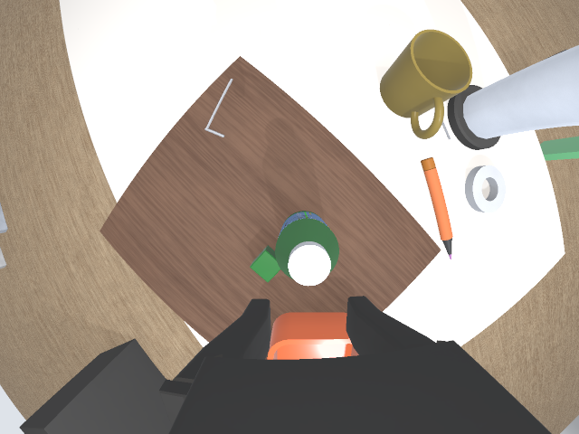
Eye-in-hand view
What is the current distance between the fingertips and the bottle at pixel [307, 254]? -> 6.4 cm.
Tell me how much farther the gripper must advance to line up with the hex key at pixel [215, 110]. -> 19.6 cm.
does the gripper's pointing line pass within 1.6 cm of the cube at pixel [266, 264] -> No.
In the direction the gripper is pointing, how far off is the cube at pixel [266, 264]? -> 17.1 cm.
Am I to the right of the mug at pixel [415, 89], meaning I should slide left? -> No.
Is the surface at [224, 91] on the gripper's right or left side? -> Left.
